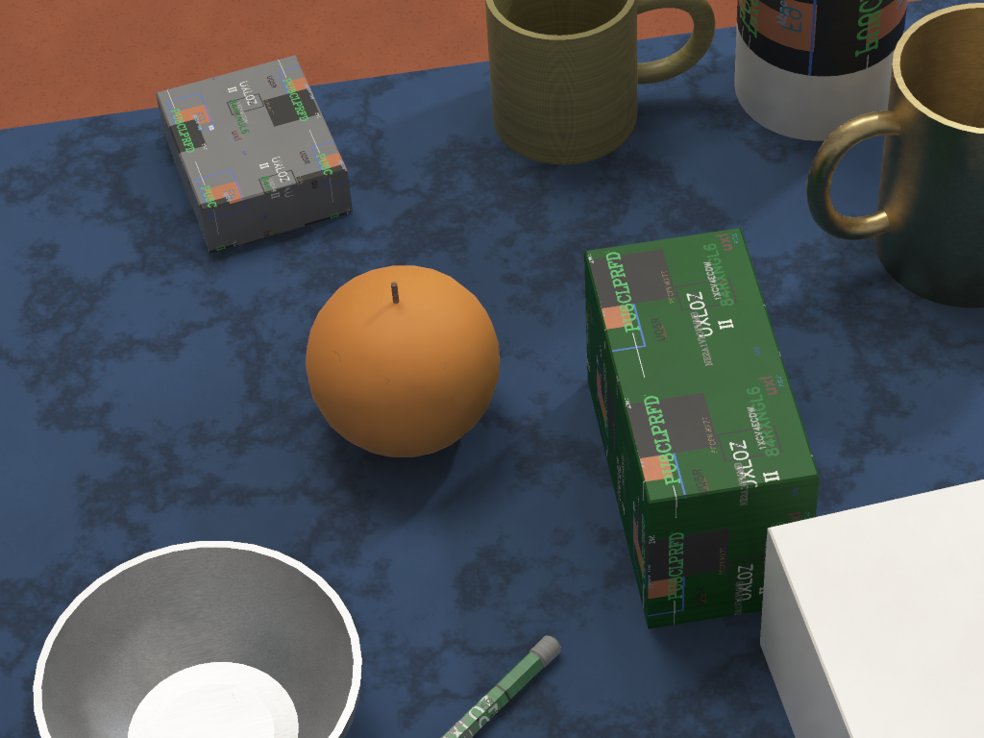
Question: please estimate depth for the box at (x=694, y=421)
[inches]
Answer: 35.6 in

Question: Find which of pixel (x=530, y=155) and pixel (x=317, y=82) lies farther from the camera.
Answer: pixel (x=317, y=82)

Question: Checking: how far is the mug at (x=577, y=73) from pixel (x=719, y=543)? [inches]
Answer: 10.2 in

